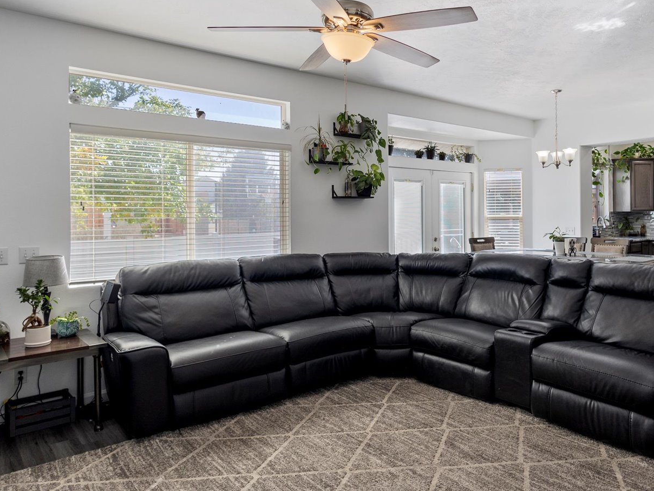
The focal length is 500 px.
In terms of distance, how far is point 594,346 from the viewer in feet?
10.3

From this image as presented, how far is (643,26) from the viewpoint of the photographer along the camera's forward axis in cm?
349

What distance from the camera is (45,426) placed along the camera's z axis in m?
3.60

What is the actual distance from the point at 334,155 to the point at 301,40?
137 centimetres

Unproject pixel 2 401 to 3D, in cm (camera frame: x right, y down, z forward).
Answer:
(-217, 104, 383)

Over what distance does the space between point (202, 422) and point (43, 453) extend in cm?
87

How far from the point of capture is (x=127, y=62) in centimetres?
416

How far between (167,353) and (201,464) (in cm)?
75

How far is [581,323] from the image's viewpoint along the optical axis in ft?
11.6

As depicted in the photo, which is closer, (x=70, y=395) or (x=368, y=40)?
(x=368, y=40)

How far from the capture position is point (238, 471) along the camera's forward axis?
2860 millimetres

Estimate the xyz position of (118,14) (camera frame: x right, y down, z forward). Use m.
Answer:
(-1.46, -1.65, 3.71)

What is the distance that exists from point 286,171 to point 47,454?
2.94m

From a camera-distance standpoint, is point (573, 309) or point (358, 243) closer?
point (573, 309)

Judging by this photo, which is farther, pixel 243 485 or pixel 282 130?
pixel 282 130

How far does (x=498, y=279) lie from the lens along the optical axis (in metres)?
4.30

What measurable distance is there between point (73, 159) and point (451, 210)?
5.14 meters

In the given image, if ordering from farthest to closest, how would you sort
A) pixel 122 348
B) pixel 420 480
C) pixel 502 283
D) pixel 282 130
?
pixel 282 130
pixel 502 283
pixel 122 348
pixel 420 480

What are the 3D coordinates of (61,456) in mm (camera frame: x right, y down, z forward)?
(-1487, 1189, 3201)

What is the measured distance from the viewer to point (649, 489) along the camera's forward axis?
92.8 inches

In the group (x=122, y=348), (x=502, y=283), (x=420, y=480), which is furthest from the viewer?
(x=502, y=283)

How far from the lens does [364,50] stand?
2838 mm

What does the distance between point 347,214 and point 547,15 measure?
2.85m
